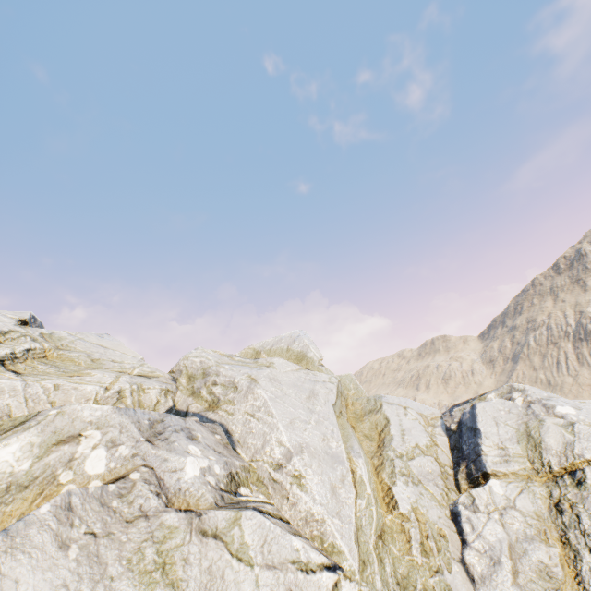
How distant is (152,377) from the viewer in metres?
12.4

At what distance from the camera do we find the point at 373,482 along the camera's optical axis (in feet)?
31.0

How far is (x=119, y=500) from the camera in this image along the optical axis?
650 centimetres

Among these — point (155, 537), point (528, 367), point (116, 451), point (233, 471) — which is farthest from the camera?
point (528, 367)

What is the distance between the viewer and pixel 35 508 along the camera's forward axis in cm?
629

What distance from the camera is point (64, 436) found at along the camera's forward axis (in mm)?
7398

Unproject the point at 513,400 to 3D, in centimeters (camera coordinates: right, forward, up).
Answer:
(881, 1192, -423)

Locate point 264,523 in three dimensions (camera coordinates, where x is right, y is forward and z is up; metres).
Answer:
(-0.72, 6.83, -5.26)

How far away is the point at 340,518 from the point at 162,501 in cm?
429

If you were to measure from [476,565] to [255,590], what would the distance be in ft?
19.3

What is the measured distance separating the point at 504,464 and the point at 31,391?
14910 mm

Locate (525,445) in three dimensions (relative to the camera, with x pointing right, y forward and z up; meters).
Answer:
(7.74, 9.92, -5.04)

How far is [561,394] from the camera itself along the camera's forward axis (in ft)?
171

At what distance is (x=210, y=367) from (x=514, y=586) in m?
10.9

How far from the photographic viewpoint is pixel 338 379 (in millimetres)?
13359

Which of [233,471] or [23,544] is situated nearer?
[23,544]

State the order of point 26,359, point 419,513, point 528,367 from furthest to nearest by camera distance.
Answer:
point 528,367 → point 26,359 → point 419,513

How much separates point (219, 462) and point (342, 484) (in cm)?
350

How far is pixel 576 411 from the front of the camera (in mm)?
10492

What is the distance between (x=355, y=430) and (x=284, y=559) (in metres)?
6.44

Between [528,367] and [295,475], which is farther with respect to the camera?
[528,367]

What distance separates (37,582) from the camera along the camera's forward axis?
502cm

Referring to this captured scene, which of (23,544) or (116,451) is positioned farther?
(116,451)
